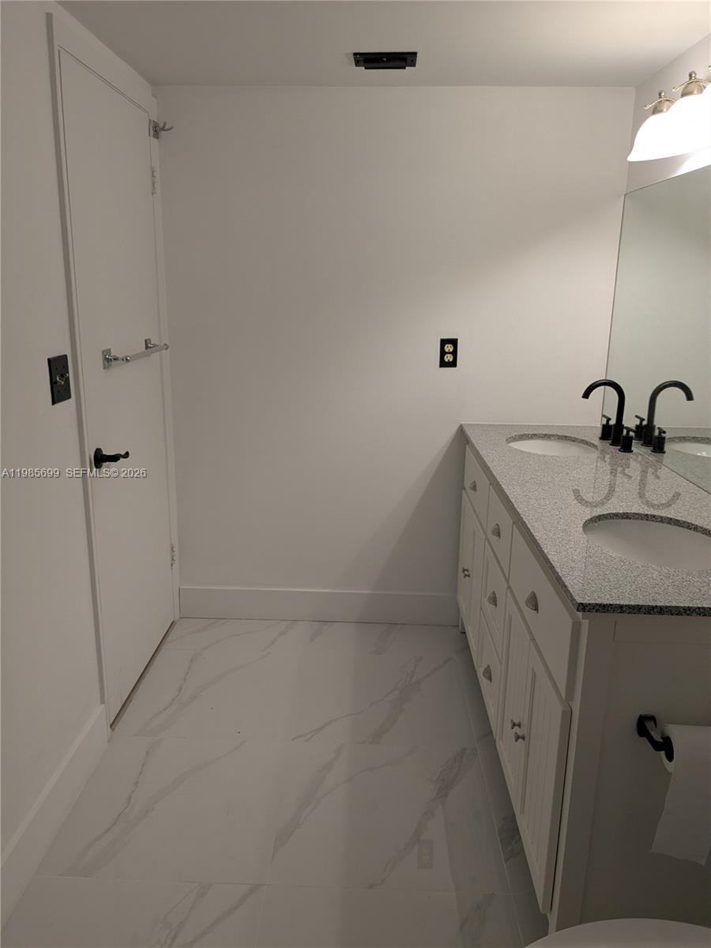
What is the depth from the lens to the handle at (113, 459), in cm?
234.4
